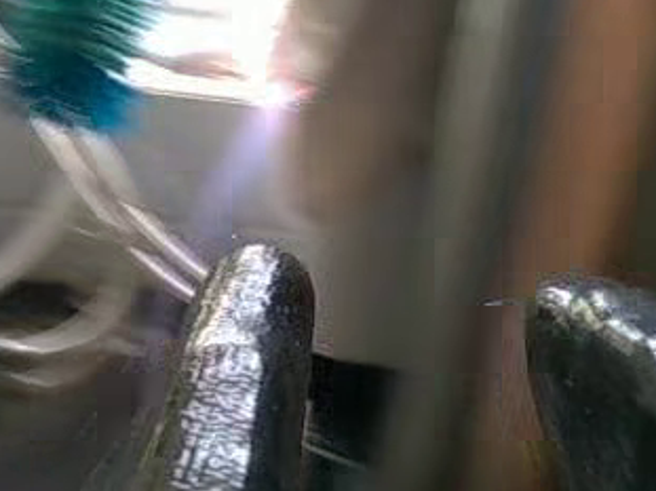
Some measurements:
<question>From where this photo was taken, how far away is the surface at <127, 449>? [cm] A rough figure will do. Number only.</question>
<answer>7</answer>
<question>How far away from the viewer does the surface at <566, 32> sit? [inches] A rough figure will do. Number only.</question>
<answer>11</answer>
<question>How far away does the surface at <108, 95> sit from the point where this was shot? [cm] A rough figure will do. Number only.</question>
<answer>34</answer>
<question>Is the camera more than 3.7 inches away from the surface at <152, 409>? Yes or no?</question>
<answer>No</answer>
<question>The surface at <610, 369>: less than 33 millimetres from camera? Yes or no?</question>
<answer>No</answer>
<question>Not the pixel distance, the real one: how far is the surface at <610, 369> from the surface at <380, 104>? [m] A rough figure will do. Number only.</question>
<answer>0.29</answer>
